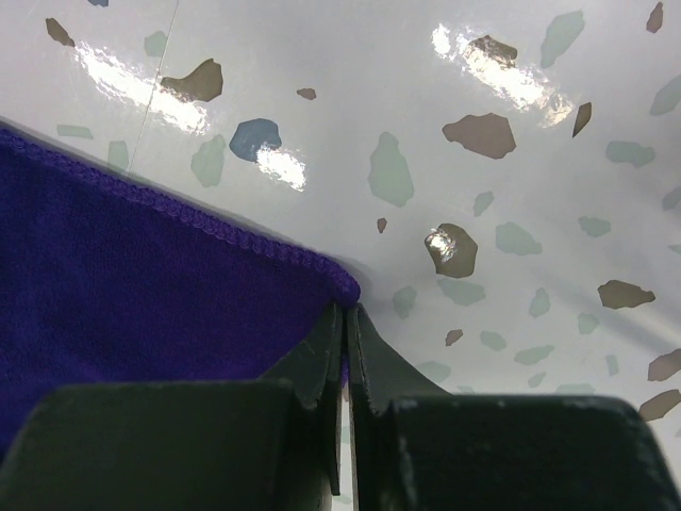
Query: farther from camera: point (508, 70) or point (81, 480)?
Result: point (508, 70)
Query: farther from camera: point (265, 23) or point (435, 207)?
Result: point (435, 207)
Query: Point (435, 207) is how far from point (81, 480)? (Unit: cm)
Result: approximately 11.6 centimetres
